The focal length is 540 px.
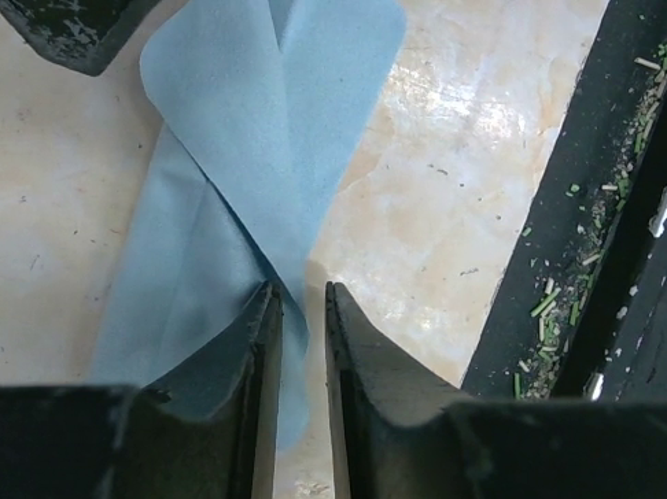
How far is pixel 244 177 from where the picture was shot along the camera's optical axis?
0.144 meters

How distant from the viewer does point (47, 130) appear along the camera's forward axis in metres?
0.140

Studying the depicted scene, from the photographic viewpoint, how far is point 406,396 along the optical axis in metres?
0.075

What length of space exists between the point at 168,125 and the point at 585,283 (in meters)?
0.151

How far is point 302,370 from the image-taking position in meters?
0.160

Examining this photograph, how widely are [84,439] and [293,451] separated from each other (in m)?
0.140

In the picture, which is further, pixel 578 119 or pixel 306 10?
pixel 578 119

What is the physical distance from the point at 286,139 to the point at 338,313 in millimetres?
54

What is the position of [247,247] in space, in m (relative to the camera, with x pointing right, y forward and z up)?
(-0.024, 0.149, 0.001)

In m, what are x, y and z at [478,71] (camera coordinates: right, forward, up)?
(0.043, 0.162, 0.054)

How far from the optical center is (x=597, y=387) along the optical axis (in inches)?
7.02

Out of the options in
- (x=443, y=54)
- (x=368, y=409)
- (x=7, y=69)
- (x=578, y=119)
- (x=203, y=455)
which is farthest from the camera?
(x=578, y=119)

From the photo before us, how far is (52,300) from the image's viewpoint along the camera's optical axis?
0.475ft

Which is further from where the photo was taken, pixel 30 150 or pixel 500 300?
pixel 500 300

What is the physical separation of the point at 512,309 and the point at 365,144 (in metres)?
0.081

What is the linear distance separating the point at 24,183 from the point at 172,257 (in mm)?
45

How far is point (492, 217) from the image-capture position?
167 mm

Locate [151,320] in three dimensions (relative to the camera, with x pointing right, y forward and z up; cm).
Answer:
(-5.1, 14.9, -2.0)

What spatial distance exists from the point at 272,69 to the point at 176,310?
7.2cm

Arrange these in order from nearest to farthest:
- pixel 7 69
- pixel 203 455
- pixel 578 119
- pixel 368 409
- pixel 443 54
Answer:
pixel 203 455 < pixel 368 409 < pixel 7 69 < pixel 443 54 < pixel 578 119

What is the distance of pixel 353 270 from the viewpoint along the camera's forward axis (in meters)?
0.161

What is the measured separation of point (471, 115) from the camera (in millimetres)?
163
